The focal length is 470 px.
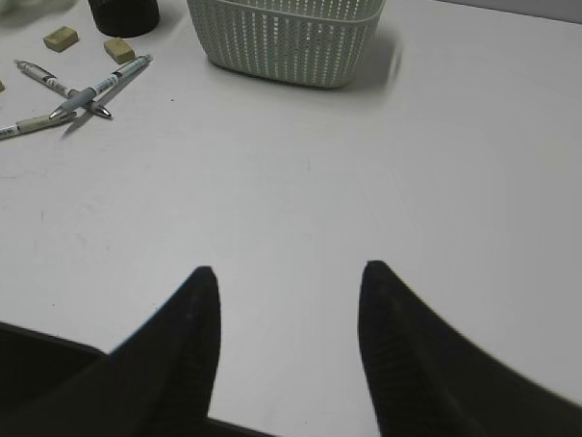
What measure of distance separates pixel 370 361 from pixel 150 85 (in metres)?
0.480

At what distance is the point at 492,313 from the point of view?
0.370m

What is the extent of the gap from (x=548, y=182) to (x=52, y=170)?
0.468 meters

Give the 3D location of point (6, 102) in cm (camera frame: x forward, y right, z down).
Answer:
(49.5, -29.7, -12.1)

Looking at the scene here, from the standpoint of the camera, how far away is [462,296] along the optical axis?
0.377 m

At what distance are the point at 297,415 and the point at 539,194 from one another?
298 mm

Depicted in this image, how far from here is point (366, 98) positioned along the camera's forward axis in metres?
0.517

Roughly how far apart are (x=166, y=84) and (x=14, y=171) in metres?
0.177

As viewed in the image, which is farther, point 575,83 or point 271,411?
point 575,83

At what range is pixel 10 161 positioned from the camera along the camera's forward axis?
0.448 meters

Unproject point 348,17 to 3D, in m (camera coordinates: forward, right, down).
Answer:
(0.573, 0.071, -0.247)

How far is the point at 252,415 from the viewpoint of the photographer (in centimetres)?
32.4

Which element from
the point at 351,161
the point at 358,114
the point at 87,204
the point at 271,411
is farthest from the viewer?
the point at 358,114

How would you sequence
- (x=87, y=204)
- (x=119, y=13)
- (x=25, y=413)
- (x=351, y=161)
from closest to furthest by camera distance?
(x=25, y=413) → (x=87, y=204) → (x=351, y=161) → (x=119, y=13)

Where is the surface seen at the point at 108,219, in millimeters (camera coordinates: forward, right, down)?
(412, -158, 1)

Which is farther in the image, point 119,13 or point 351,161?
point 119,13

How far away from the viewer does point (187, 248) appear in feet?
1.301

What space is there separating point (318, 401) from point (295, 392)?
0.017 meters

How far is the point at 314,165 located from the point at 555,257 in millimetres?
225

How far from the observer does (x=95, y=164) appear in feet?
1.474

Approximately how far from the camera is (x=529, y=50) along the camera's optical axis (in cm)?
57.8

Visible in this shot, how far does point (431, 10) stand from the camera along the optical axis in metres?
0.628
